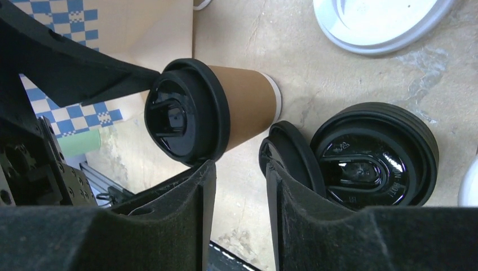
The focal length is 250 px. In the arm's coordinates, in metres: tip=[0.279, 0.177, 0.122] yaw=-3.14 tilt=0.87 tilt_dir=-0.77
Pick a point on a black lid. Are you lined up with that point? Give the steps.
Black lid: at (186, 109)
Where the gripper would land if lowered straight down: (292, 138)
Offset right in the image ≈ -0.050 m
Offset up in the image ≈ 0.027 m
Image right, in the arm's axes = (cos(yaw), sin(yaw)) = (cos(-3.14), sin(-3.14)) = (-1.000, -0.002)
Image up, in the arm's axes = (-sin(yaw), cos(yaw)) = (0.002, -1.000)
Move = offset right * image right + offset up * image up = -0.050 * (-1.000, -0.002) + 0.027 * (0.002, -1.000) = (0.050, -0.027) m
New position = tip + move = (0.279, 0.177) + (0.050, -0.027) = (0.329, 0.150) m
Length of the move = sqrt(0.050^2 + (-0.027)^2) = 0.057 m
Lined up (within 0.02 m)? 0.057 >= 0.02, so no
